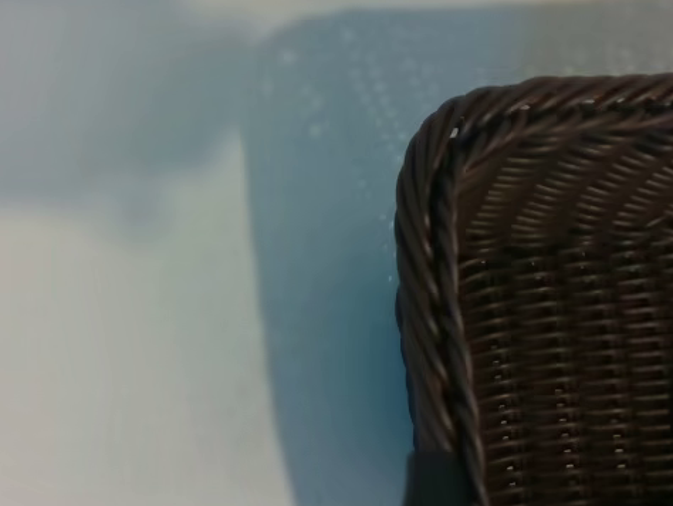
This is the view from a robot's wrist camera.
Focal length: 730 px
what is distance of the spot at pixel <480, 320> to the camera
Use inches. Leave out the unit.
12.3
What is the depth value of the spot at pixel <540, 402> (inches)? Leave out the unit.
12.5
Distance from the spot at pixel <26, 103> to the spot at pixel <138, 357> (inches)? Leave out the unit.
4.1
